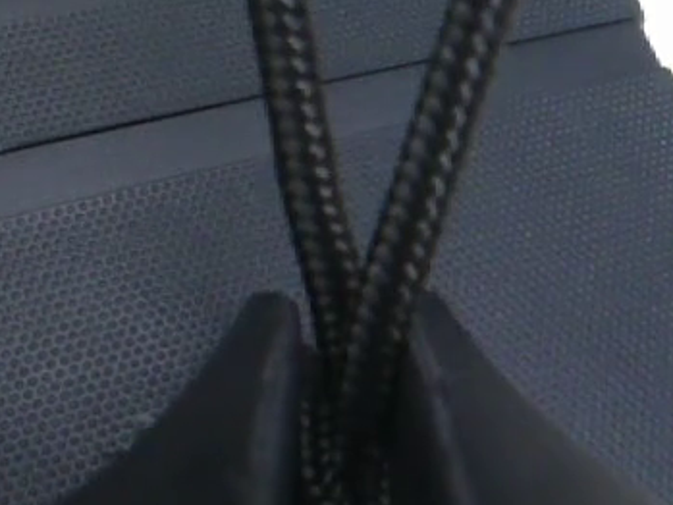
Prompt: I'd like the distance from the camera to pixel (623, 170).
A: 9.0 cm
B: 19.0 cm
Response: B

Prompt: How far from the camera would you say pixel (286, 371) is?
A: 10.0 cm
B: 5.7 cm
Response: A

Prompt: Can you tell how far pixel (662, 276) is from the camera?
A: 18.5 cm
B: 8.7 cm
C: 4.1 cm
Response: A

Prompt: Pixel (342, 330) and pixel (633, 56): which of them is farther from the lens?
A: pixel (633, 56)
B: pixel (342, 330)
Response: A

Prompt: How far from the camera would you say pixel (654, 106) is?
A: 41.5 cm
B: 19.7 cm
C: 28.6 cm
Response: B

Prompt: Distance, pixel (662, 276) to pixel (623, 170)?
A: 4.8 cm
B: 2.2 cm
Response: B

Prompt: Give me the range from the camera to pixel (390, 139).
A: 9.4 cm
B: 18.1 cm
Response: B

